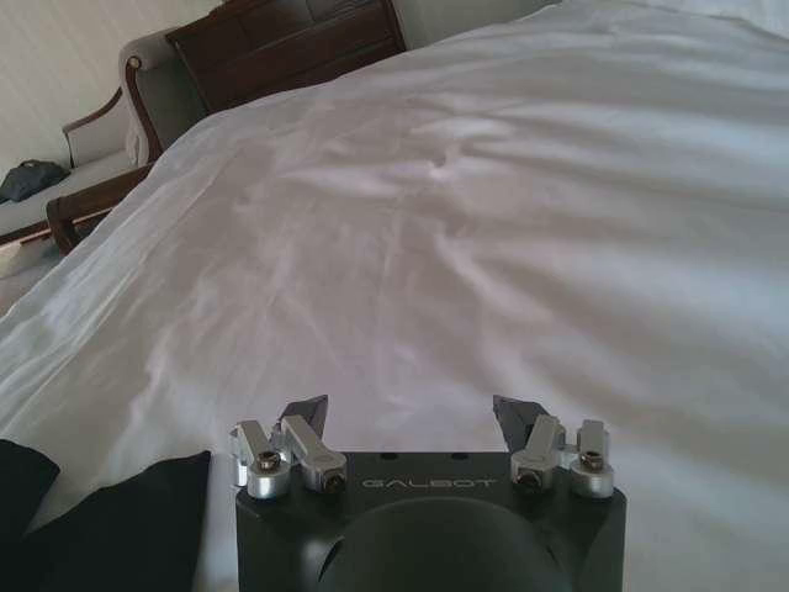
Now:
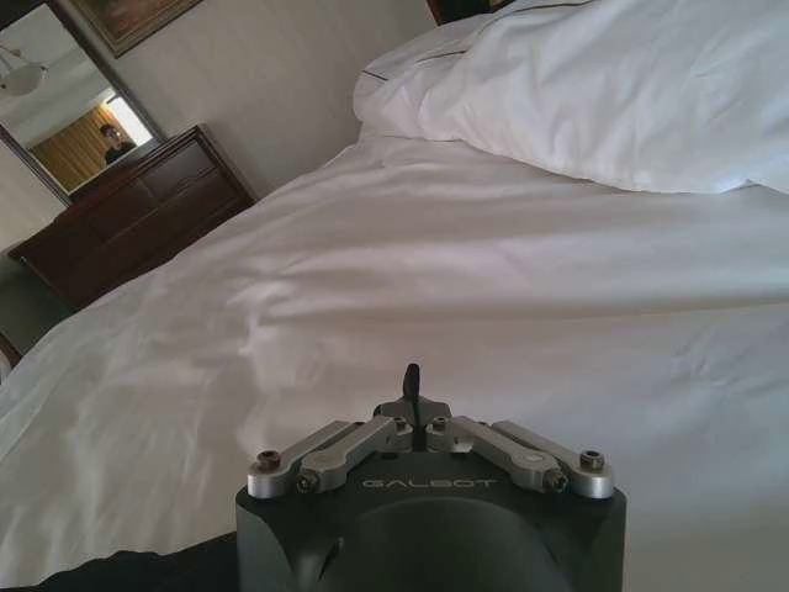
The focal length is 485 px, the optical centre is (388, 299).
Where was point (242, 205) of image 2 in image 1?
[394, 47]
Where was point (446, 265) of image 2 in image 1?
[720, 146]
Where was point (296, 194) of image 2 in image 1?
[487, 42]
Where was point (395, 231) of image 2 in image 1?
[644, 98]
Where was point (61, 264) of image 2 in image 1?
[207, 61]
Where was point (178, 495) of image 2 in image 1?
[380, 284]
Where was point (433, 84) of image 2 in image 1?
out of view
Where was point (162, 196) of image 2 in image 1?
[316, 16]
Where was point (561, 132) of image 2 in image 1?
out of view
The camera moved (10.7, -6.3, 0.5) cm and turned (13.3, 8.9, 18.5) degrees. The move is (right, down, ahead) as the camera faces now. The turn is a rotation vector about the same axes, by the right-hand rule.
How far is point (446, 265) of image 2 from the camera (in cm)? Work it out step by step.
In image 1: (720, 146)
Lens distortion: small
With the camera's turn undone = (720, 146) rotated by (-13.3, -8.9, -18.5) degrees = (566, 197)
Parallax in x = 566 − 446 = 120 px
Pixels from centre = 566 − 388 = 178 px
Depth = (focal length × move right − pixels from centre × move ahead) ÷ parallax = (485 × 10.7 − 178 × 0.5) ÷ 120 = (5189.5 − 89) ÷ 120 = 5100.5 ÷ 120 = 42.5 cm
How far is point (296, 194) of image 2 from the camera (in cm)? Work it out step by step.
In image 1: (487, 42)
Lens distortion: small
With the camera's turn undone = (487, 42) rotated by (-13.3, -8.9, -18.5) degrees = (345, 168)
Parallax in x = 345 − 296 = 49 px
Pixels from centre = 345 − 388 = -43 px
Depth = (focal length × move right − pixels from centre × move ahead) ÷ parallax = (485 × 10.7 − (-43) × 0.5) ÷ 49 = (5189.5 − (-21.5)) ÷ 49 = 5211 ÷ 49 = 106.3 cm
